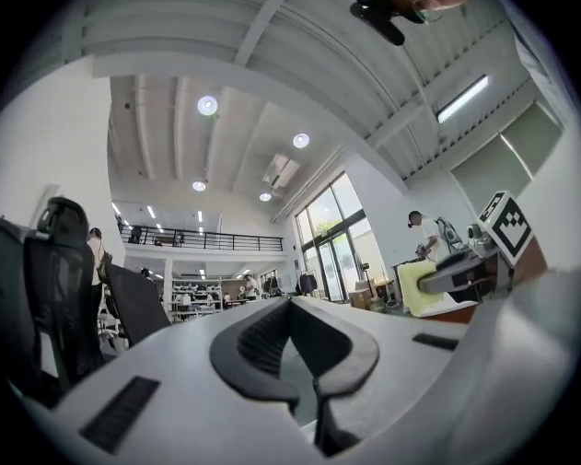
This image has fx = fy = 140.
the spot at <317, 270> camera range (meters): 5.58
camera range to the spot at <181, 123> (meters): 3.14
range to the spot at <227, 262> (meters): 5.72
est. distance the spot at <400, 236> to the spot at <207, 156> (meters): 6.84
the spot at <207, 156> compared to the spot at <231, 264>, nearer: spot at <207, 156>
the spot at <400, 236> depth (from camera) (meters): 2.88
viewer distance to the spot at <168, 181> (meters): 4.65
